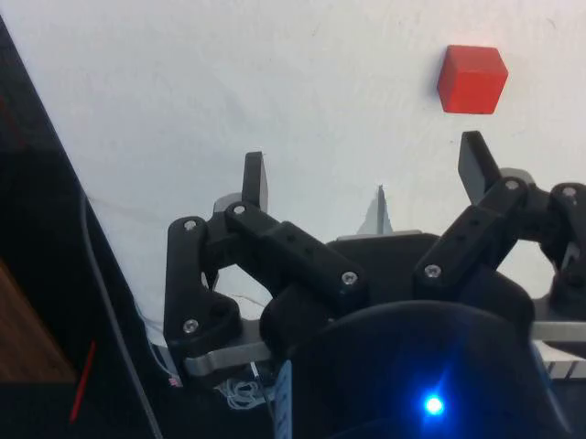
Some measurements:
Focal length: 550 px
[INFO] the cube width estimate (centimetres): 7.0
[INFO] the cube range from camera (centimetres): 53.5
